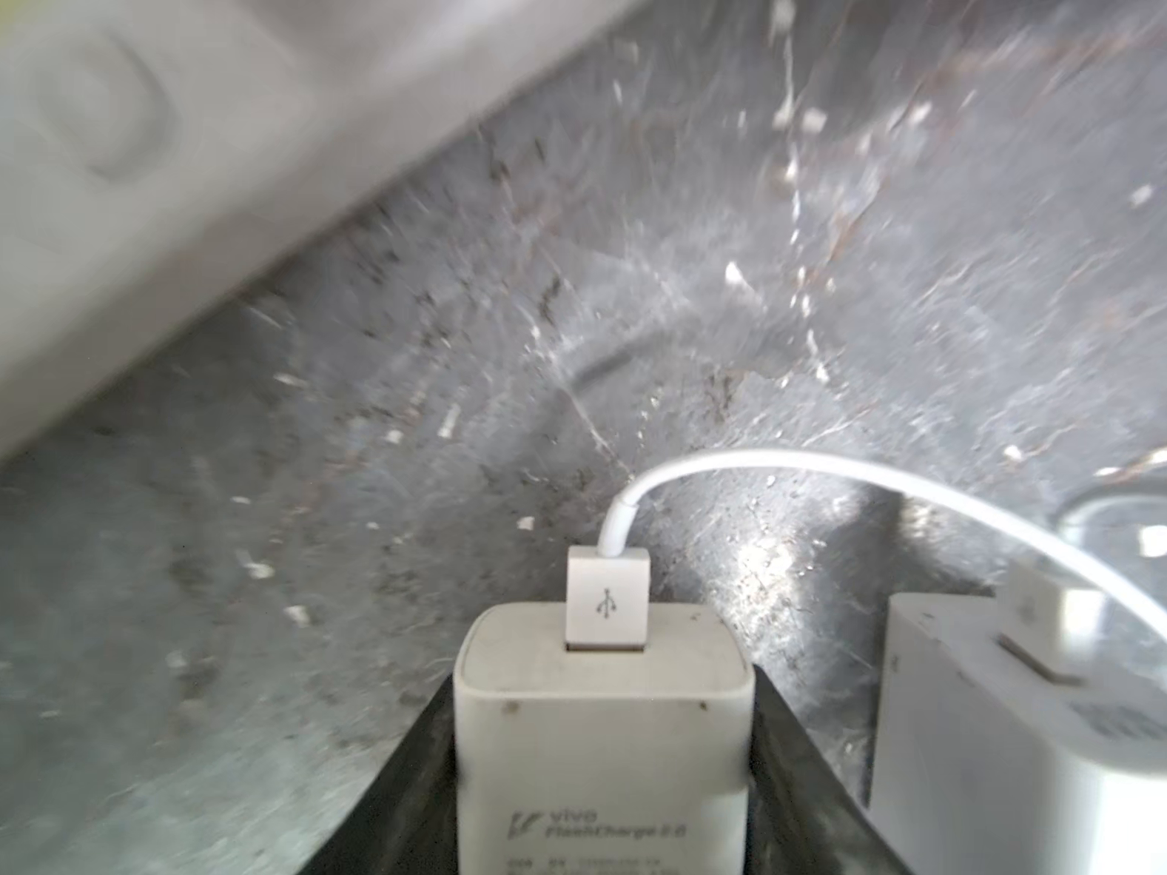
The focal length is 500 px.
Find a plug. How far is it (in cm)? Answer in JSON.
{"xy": [608, 584], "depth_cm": 7.8}
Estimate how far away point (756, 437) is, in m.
0.106
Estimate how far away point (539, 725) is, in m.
0.069
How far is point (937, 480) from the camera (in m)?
0.106
